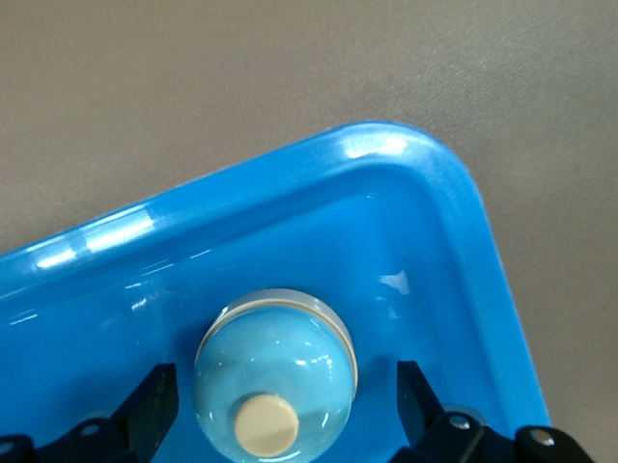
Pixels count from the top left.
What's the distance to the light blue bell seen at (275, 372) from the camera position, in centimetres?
The camera is 11.8 cm from the light blue bell seen at (275, 372).
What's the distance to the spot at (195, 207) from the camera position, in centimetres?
The camera is 11.9 cm from the spot at (195, 207).
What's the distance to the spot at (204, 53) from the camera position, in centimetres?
The camera is 14.3 cm from the spot at (204, 53).
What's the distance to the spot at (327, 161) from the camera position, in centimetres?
The camera is 11.6 cm from the spot at (327, 161).
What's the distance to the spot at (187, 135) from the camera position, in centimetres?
The camera is 14.7 cm from the spot at (187, 135).
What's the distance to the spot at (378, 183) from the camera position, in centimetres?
The camera is 13.7 cm from the spot at (378, 183).
